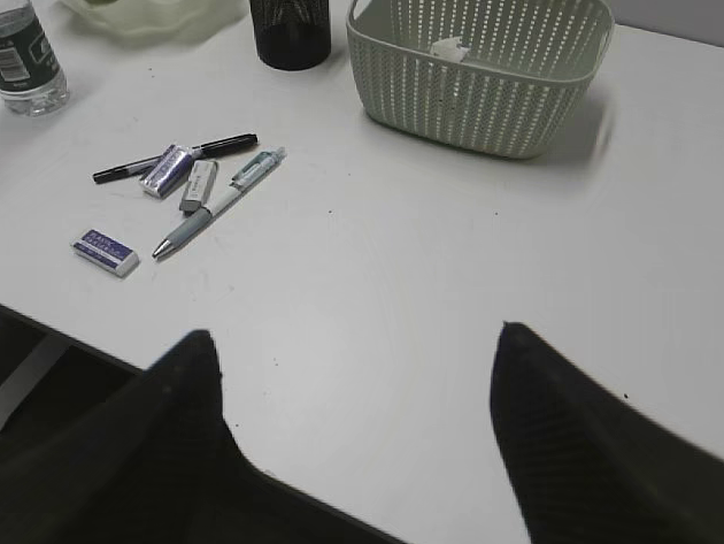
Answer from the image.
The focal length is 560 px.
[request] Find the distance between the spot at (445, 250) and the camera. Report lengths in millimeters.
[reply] approximately 424 mm
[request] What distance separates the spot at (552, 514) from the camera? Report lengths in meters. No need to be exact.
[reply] approximately 0.09 m
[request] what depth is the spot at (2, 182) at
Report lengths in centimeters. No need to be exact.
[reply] approximately 47 cm
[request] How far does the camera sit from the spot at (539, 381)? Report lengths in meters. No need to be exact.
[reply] approximately 0.10 m
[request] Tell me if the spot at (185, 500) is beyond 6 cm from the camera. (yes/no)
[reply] yes
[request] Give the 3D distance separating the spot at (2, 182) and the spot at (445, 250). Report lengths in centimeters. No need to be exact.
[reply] approximately 37 cm
